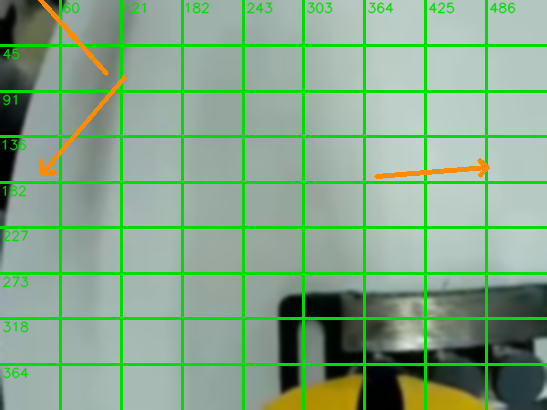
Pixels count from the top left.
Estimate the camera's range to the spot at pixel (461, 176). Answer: 19.6 cm, roughly.
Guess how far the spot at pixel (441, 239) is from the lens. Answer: Its depth is about 19.1 cm.
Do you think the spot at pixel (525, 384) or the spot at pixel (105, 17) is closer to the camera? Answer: The spot at pixel (525, 384) is nearer the lens.
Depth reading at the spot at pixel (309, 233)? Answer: It's about 20.4 cm away.
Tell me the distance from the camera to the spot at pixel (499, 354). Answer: Looks like 13.0 cm.
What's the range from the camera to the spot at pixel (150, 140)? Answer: That's 23.2 cm.
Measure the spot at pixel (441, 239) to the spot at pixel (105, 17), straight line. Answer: Somewhere around 25.9 cm.
